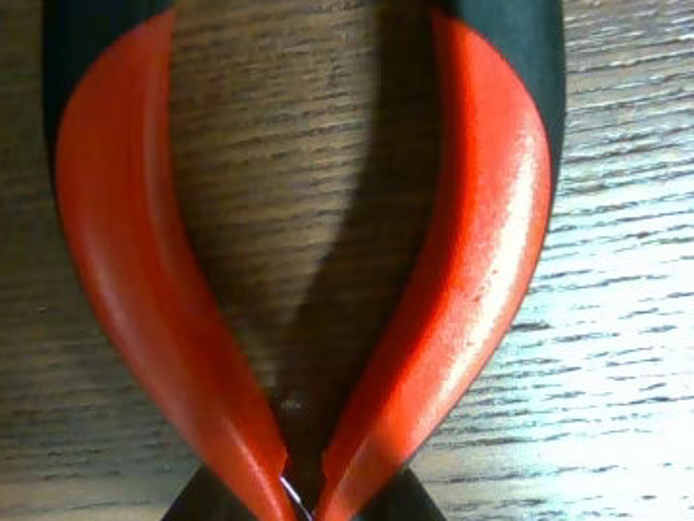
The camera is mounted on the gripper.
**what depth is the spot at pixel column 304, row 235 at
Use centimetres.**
7.7 cm

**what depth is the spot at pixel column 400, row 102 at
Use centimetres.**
7.0 cm

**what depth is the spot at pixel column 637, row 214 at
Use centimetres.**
7.8 cm

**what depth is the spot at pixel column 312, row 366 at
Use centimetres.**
8.5 cm

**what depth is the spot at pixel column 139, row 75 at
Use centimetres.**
6.3 cm

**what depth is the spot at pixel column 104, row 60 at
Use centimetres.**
6.1 cm

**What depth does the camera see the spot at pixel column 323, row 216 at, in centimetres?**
7.6 cm

